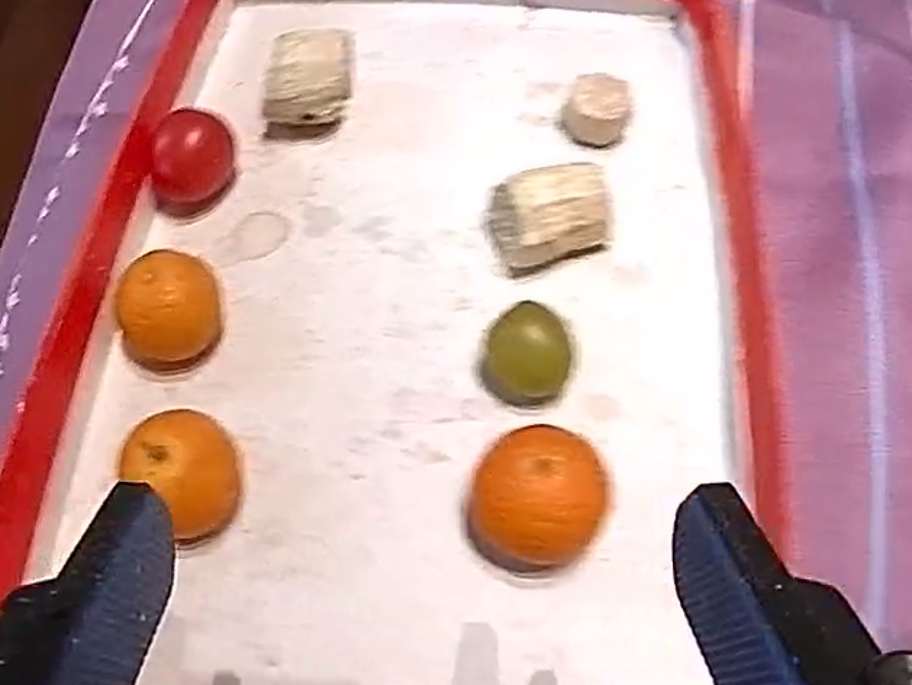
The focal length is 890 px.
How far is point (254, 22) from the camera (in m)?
0.365
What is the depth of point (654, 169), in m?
0.306
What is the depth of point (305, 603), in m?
0.224
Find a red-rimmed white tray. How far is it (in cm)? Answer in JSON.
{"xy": [337, 637], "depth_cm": 21.9}
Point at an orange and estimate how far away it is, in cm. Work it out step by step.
Position in the image: (538, 492)
Edges: (507, 557), (570, 431)
Apparent span = √((570 − 507)² + (557 − 431)²) = 141 px
Real span ≈ 3.5 cm
Distance = focal length × real span ÷ apparent span = 890 × 3.5 ÷ 141 = 22.1 cm
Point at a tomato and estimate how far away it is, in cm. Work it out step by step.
Position in the image: (192, 153)
Edges: (193, 109), (193, 211)
Apparent span = 211 − 109 = 102 px
Real span ≈ 3.5 cm
Distance = focal length × real span ÷ apparent span = 890 × 3.5 ÷ 102 = 30.5 cm
